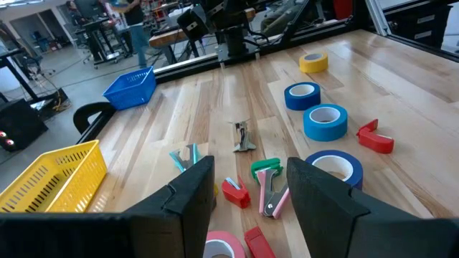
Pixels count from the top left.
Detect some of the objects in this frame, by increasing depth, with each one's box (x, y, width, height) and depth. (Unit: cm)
pink hole punch: [257, 169, 32, 50], 25.3 cm
blue tape roll: [306, 150, 57, 40], 25.8 cm
red stapler: [222, 176, 28, 33], 26.7 cm
red stapler: [356, 119, 38, 34], 27.7 cm
blue tape roll: [303, 104, 44, 37], 34.8 cm
silver metal clip: [234, 120, 22, 32], 36.0 cm
blue tape roll: [284, 82, 37, 28], 39.3 cm
yellow plastic basket: [0, 140, 107, 72], 40.3 cm
yellow tape roll: [299, 52, 29, 21], 50.4 cm
blue plastic basket: [103, 67, 53, 43], 56.5 cm

